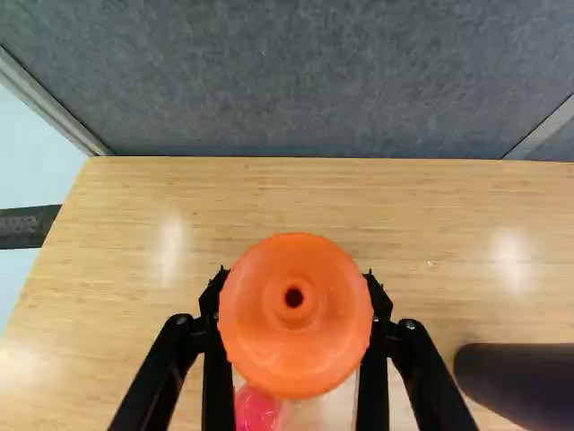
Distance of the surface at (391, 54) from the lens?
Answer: ~275 millimeters.
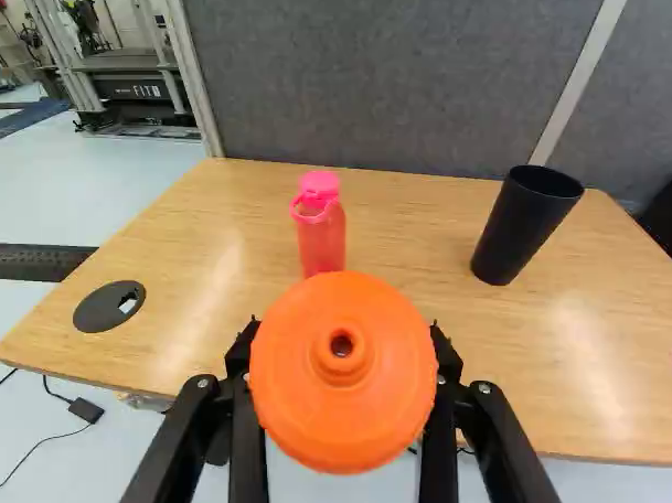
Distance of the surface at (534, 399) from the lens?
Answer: ~291 millimeters.
